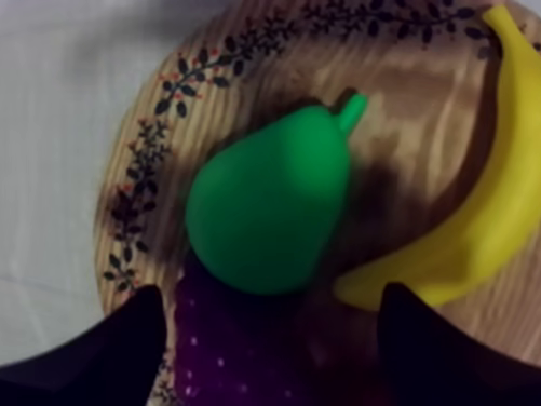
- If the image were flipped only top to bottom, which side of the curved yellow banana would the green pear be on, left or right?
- left
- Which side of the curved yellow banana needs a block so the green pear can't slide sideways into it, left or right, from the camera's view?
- left
